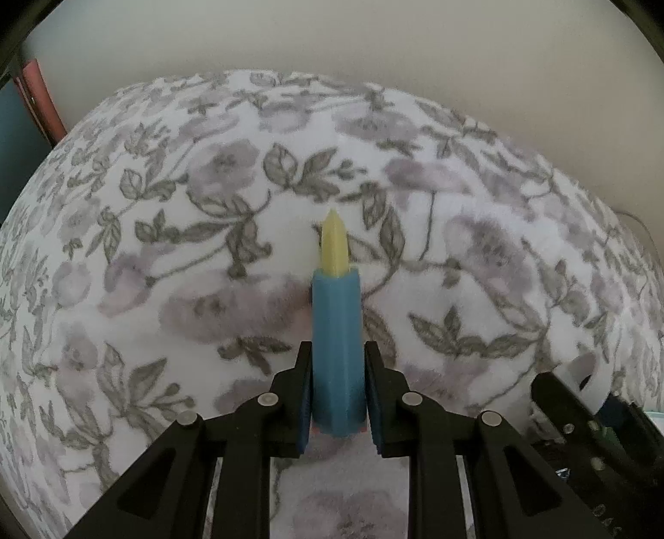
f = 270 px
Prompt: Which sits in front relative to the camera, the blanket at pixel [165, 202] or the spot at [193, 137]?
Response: The blanket at pixel [165, 202] sits closer.

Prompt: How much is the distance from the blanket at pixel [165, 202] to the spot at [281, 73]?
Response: I get 22.8 cm.

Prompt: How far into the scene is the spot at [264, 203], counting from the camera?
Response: It's 16.6 cm away.

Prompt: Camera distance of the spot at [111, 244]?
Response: The spot at [111, 244] sits about 15.2 cm away.

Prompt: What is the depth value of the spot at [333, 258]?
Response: It's about 10.5 cm away.

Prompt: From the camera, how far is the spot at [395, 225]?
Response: That's 15.9 cm.

